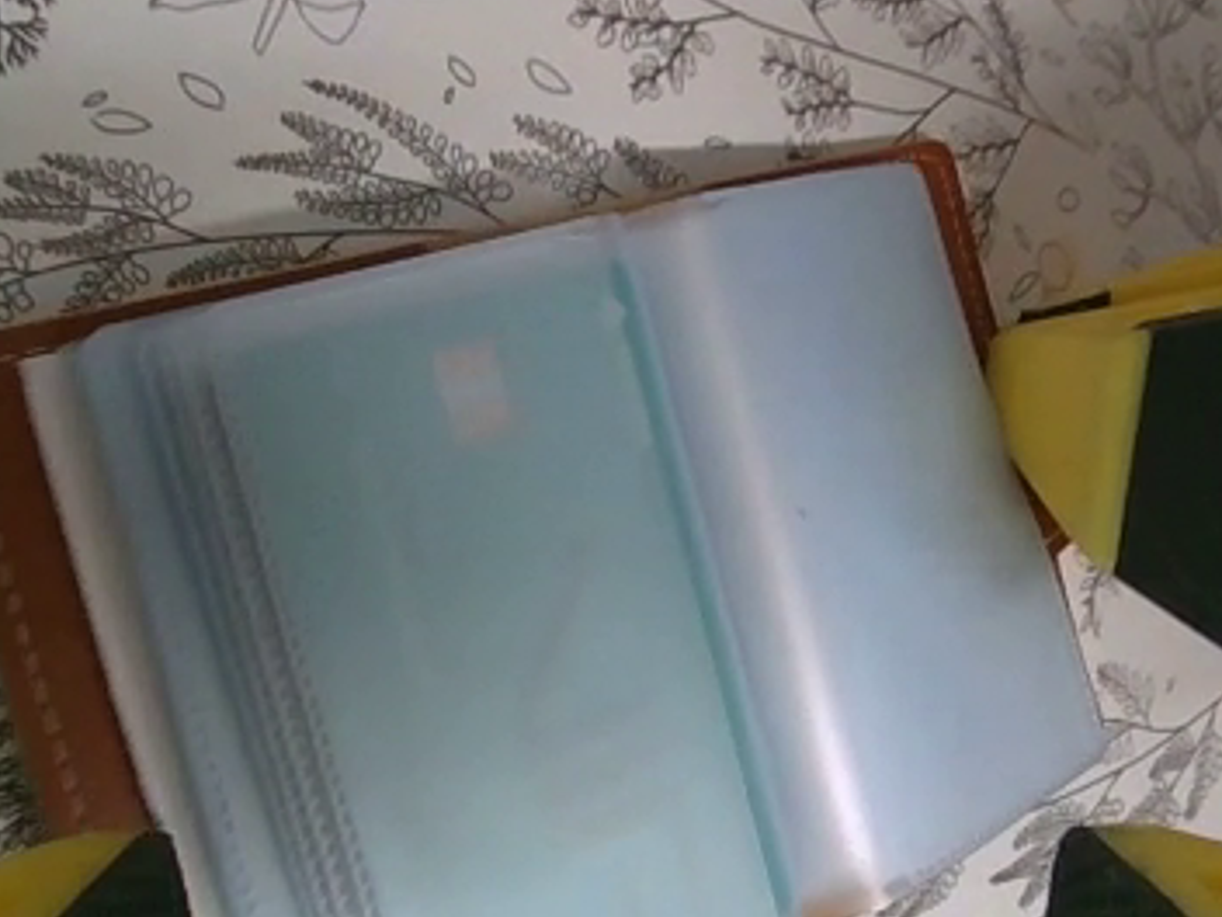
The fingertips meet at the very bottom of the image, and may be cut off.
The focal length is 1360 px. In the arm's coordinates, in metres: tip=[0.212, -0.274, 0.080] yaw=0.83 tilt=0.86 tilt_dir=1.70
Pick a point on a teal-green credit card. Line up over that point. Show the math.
Teal-green credit card: pixel (459, 606)
Spot straight below the gripper: (315, 819)
Offset right in the image ≈ 0.016 m
Offset up in the image ≈ 0.020 m
Image right, in the arm's axes = (cos(yaw), sin(yaw)) = (cos(0.83), sin(0.83)) = (0.675, 0.738)
Image up, in the arm's axes = (-sin(yaw), cos(yaw)) = (-0.738, 0.675)
Move = offset right × image right + offset up × image up = 0.016 × (0.675, 0.738) + 0.020 × (-0.738, 0.675) = (-0.004, 0.025) m
New position = tip + move = (0.212, -0.274) + (-0.004, 0.025) = (0.208, -0.249) m
Length of the move = √((-0.004)² + 0.025²) = 0.025 m
Already lined up (within 0.02 m)? 0.025 ≥ 0.02, so no
